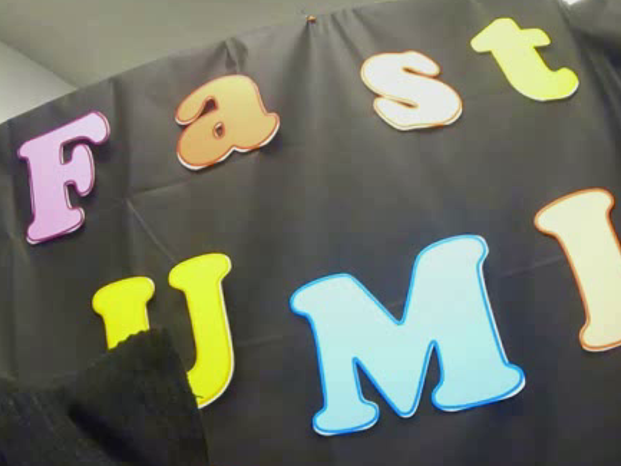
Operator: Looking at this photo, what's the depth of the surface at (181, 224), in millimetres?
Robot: 883 millimetres
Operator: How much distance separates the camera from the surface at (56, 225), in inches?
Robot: 36.8 inches
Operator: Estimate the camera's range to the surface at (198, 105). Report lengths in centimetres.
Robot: 99.6 centimetres
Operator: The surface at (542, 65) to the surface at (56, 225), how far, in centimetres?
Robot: 118.3 centimetres
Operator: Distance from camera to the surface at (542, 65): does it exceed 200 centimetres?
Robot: nope
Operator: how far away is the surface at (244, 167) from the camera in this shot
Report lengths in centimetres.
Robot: 91.0 centimetres
